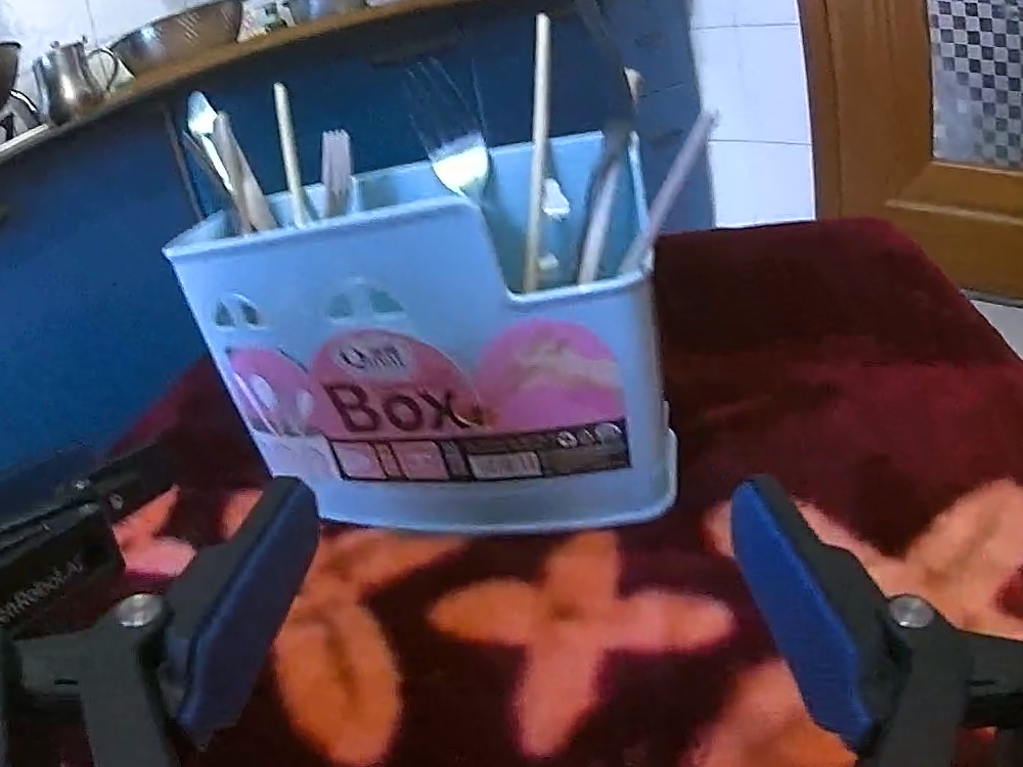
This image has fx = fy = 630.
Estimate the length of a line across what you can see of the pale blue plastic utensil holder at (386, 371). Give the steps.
True span ≈ 15.6 cm
Opposite edges: (397, 167), (442, 530)
Span in the image = √((442 - 397)² + (530 - 167)²) = 366 px
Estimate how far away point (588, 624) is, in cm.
19.6
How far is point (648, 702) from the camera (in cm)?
16.3
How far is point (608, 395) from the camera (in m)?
0.22
